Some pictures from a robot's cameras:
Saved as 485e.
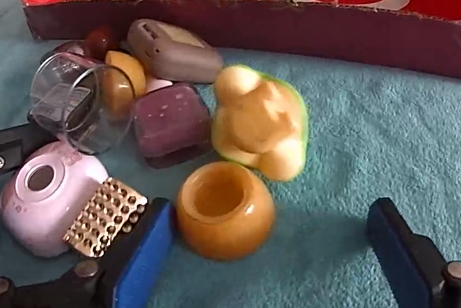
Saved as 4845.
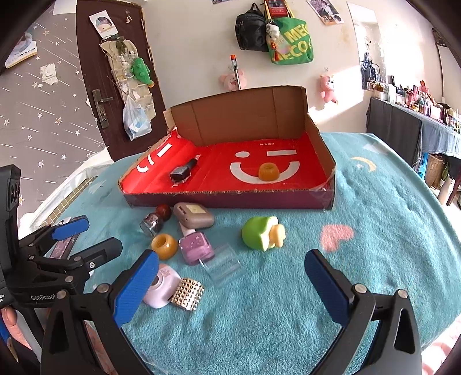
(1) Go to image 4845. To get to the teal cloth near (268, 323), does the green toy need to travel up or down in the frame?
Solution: Down
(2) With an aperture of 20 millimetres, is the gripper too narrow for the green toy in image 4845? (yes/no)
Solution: Yes
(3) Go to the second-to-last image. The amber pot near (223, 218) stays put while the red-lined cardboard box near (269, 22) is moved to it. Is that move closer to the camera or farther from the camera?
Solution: Closer
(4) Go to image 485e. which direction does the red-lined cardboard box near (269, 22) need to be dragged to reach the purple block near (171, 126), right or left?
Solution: Left
